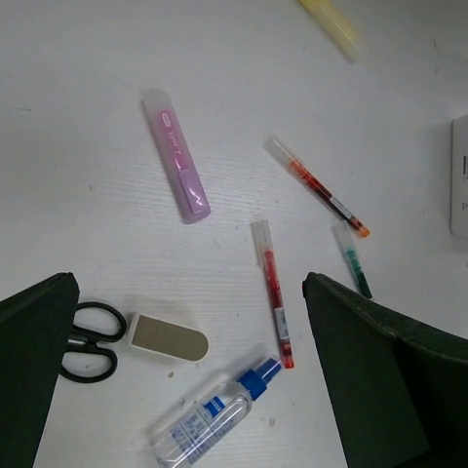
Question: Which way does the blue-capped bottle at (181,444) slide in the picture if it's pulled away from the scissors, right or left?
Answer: right

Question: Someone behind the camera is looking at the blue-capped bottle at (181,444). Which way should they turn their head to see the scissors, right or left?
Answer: left

